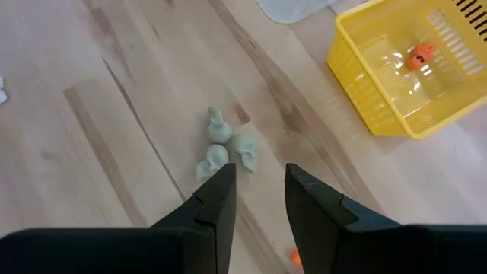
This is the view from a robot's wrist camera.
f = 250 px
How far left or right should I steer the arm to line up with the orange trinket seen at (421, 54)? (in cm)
Close to 16.8 cm right.
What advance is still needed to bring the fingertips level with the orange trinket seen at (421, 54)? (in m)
Something like 0.162 m.
